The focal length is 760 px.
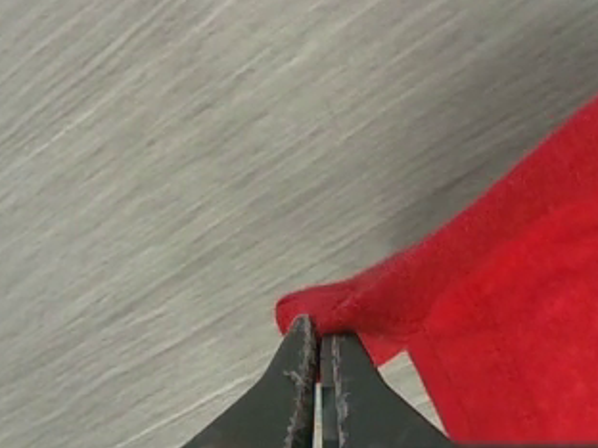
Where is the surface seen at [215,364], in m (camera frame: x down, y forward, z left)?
(0.060, 0.322, 0.035)

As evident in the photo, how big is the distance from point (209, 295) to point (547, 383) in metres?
0.14

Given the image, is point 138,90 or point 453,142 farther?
point 138,90

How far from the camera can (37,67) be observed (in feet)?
1.14

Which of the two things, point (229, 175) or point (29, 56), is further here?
point (29, 56)

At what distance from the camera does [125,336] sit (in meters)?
0.34

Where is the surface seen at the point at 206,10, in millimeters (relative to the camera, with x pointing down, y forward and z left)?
(-86, 309, 37)

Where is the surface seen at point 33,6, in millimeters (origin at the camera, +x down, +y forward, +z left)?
(-97, 344, 118)

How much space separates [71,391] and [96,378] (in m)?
0.02

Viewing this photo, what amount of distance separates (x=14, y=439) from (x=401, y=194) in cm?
23.2

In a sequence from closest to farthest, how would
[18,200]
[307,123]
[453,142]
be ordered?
[453,142], [307,123], [18,200]

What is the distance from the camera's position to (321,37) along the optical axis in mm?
290

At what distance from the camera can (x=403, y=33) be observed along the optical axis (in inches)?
10.88

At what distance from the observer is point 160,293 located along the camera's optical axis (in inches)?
13.00

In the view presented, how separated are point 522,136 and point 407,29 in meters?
0.06

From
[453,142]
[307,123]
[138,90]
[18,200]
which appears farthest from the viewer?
[18,200]

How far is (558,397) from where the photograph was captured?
0.853ft

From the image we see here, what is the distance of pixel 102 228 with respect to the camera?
1.114 feet

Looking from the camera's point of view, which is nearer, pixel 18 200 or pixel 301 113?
pixel 301 113

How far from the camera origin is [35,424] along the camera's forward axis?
36.7cm

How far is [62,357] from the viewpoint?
14.00 inches

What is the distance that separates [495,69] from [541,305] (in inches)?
3.33

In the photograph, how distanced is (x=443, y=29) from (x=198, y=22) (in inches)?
4.02
